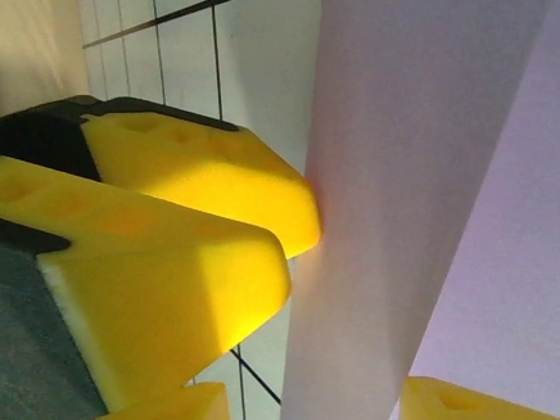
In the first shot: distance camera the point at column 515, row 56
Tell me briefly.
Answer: Roughly 11.2 cm from the viewpoint.
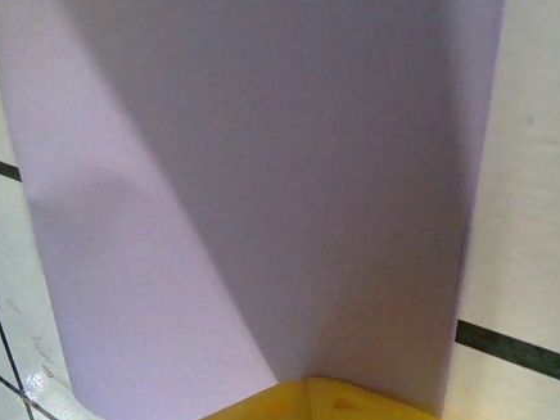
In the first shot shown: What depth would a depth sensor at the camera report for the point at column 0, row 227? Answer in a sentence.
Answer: The point at column 0, row 227 sits about 8.5 cm away.
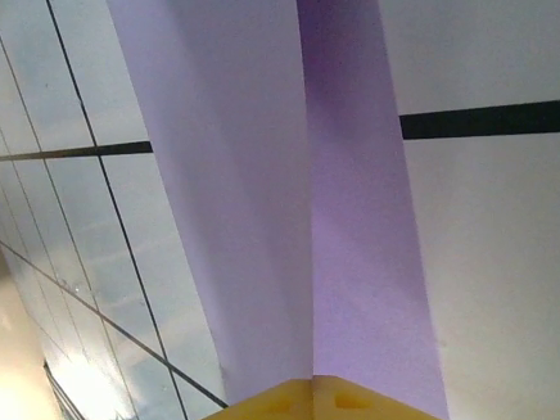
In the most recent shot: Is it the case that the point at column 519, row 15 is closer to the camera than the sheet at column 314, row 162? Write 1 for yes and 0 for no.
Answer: 1
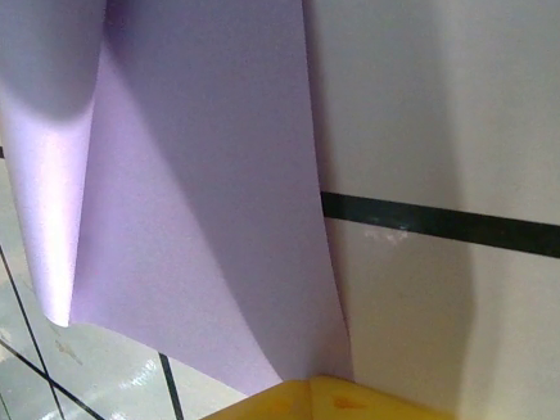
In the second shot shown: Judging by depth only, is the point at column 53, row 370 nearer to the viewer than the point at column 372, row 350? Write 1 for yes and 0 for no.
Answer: 0
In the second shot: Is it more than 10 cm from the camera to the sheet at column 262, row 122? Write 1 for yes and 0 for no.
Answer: 0
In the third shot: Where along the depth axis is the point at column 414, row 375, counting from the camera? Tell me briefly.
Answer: Depth: 9.8 cm.
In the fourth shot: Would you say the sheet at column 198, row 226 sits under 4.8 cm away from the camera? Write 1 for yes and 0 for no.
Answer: 0
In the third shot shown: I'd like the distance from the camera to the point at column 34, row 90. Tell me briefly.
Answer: About 25.3 cm.
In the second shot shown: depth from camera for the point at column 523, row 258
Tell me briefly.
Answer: About 6.0 cm.
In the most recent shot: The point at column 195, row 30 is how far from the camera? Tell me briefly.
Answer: Roughly 7.8 cm.
